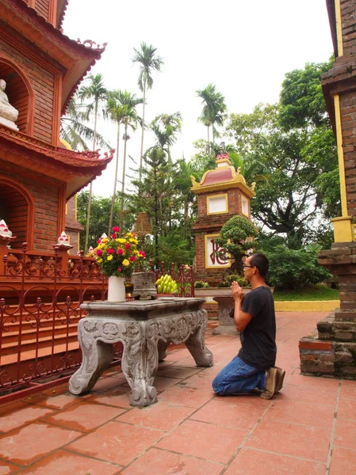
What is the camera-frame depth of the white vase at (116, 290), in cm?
344.3
